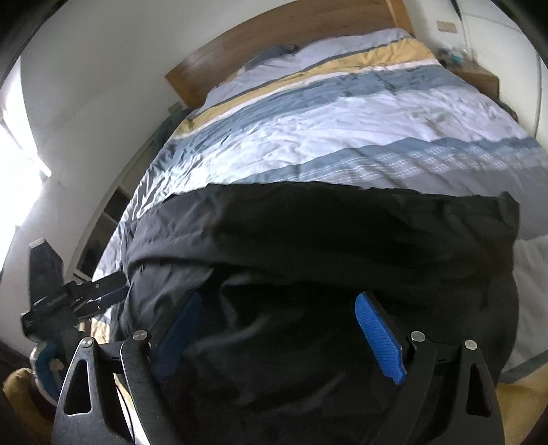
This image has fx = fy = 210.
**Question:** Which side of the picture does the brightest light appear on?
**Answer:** The left side

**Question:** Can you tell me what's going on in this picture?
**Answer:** A wrist-mounted or hand-held camera looks past its gripper's dark jaws at a black piece of fabric spread out on a bed with striped bedding, with another gripper visible at the left.

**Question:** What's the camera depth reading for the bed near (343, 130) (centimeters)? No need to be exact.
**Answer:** 48 centimetres.

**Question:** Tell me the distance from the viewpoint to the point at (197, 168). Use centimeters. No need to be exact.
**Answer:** 75 centimetres.

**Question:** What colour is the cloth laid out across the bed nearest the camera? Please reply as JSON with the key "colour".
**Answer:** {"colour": "black"}

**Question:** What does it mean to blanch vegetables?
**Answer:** Boil briefly, then cool in ice water

